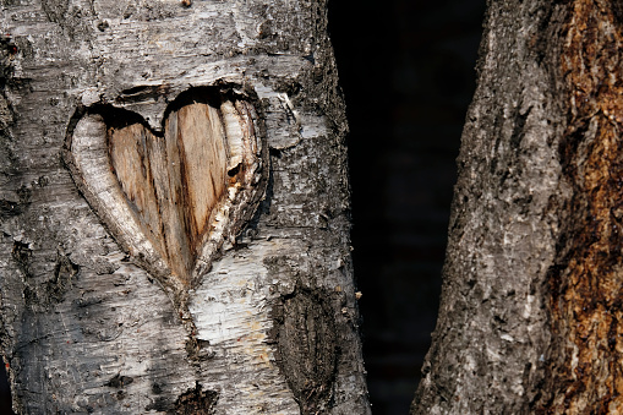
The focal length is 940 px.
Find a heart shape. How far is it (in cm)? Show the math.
Position in the image: (171, 179)
Opposite edges: (69, 164), (262, 191)
Size in the image = √((262 - 69)² + (191 - 164)²) = 195 px
True size ≈ 14.0 cm
Depth = focal length · true size / size in the image = 940 · 14.0 / 195 = 67.5 cm
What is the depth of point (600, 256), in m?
0.68
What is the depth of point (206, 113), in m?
0.67
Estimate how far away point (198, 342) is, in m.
0.67
